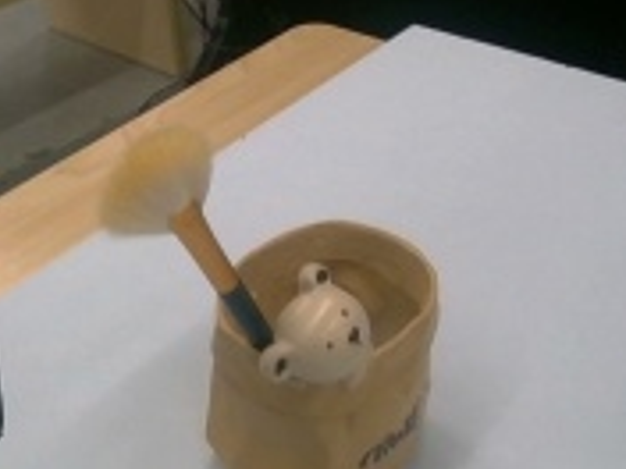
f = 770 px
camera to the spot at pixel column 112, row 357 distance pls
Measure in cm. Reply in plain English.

Somewhere near 34.0 centimetres.

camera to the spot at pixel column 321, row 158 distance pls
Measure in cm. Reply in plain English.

Somewhere near 46.2 centimetres.

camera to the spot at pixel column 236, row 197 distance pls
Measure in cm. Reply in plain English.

Somewhere near 43.3 centimetres.

